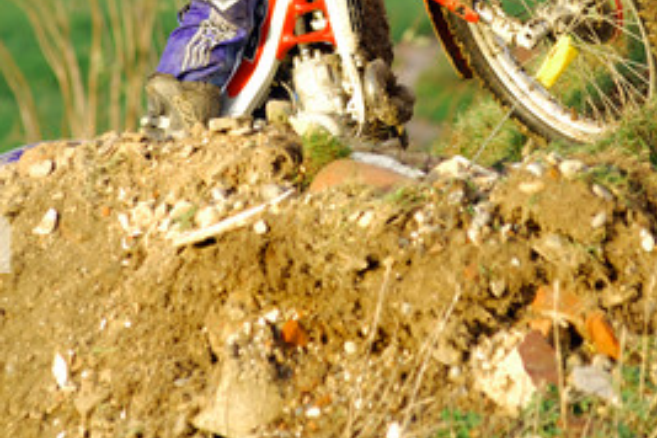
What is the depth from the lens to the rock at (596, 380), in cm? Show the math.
Edge pixels: (570, 382), (616, 382)
Physical size across the line of sight ≈ 11.5 cm
Size in the image = 616 - 570 = 46 px
Focal length ≈ 3330 px
Depth = focal length × physical size / size in the image = 3330 × 11.5 / 46 = 832.5 cm
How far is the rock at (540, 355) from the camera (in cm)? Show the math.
Edge pixels: (529, 330), (549, 385)
Physical size across the line of sight ≈ 15.0 cm
Size in the image = √((549 - 529)² + (385 - 330)²) = 59 px
Depth = focal length × physical size / size in the image = 3330 × 15.0 / 59 = 846.6 cm
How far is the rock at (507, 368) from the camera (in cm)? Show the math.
Edge pixels: (510, 332), (510, 415)
Physical size across the line of sight ≈ 21.5 cm
Size in the image = 415 - 332 = 83 px
Depth = focal length × physical size / size in the image = 3330 × 21.5 / 83 = 862.6 cm
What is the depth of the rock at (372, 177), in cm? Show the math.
Edge pixels: (309, 184), (422, 179)
Physical size across the line of sight ≈ 32.7 cm
Size in the image = √((422 - 309)² + (184 - 179)²) = 113 px
Depth = focal length × physical size / size in the image = 3330 × 32.7 / 113 = 963.6 cm
